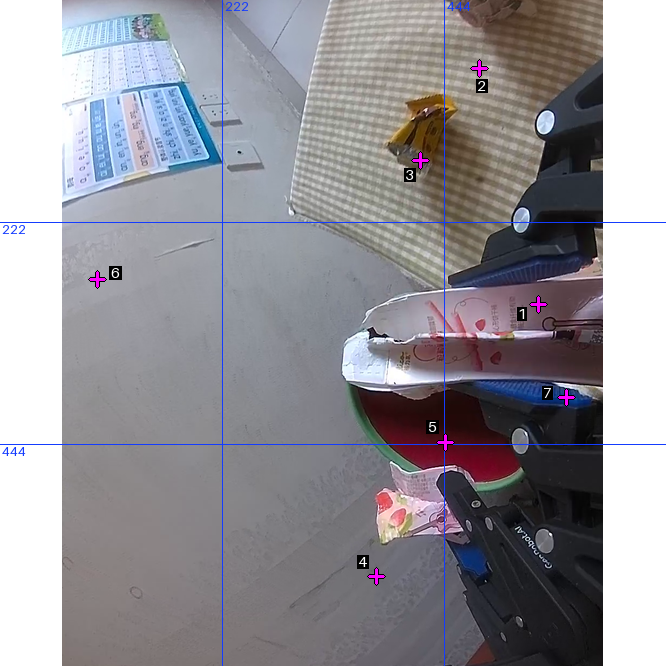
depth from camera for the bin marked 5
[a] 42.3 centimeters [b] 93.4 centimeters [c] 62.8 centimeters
a
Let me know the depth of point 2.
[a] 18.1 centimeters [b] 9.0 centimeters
a
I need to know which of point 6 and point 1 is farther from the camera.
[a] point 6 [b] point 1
a
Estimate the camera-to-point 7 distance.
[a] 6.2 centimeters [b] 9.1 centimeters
a
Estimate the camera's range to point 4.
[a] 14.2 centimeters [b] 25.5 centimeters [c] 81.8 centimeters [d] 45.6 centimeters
d
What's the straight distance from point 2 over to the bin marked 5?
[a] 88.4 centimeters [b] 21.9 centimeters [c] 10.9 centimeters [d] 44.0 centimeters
d
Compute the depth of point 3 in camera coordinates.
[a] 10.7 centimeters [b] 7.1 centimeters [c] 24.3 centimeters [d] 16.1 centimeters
c
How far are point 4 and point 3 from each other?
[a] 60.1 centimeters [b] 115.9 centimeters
a
